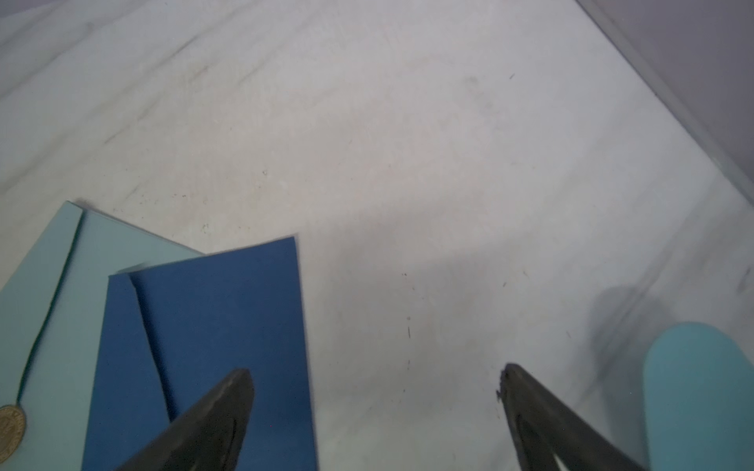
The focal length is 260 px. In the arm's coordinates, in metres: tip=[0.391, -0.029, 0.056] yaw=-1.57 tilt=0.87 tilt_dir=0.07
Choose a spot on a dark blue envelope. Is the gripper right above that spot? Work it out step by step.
Dark blue envelope: at (205, 316)
Going straight down, the gripper lands at: (380, 371)
Error right in the image ≈ -0.097 m
Error up in the image ≈ 0.025 m
Image right, in the arm's axes = (cos(yaw), sin(yaw)) = (cos(-1.57), sin(-1.57)) = (0.001, -1.000)
Image up, in the arm's axes = (-sin(yaw), cos(yaw)) = (1.000, 0.001)
Move = error right × image right + error up × image up = -0.097 × (0.001, -1.000) + 0.025 × (1.000, 0.001) = (0.025, 0.097) m
Target = tip + move = (0.391, -0.029) + (0.025, 0.097) = (0.416, 0.068) m
Length of the move = √(0.025² + 0.097²) = 0.100 m
Lined up (within 0.02 m)? 0.100 ≥ 0.02, so no
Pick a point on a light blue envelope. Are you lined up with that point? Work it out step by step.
Light blue envelope: at (87, 247)
Going straight down, the gripper lands at: (380, 371)
Error right in the image ≈ -0.184 m
Error up in the image ≈ 0.063 m
Image right, in the arm's axes = (cos(yaw), sin(yaw)) = (cos(-1.57), sin(-1.57)) = (0.001, -1.000)
Image up, in the arm's axes = (-sin(yaw), cos(yaw)) = (1.000, 0.001)
Move = error right × image right + error up × image up = -0.184 × (0.001, -1.000) + 0.063 × (1.000, 0.001) = (0.063, 0.184) m
Target = tip + move = (0.391, -0.029) + (0.063, 0.184) = (0.454, 0.155) m
Length of the move = √(0.063² + 0.184²) = 0.194 m
Lined up (within 0.02 m)? 0.194 ≥ 0.02, so no
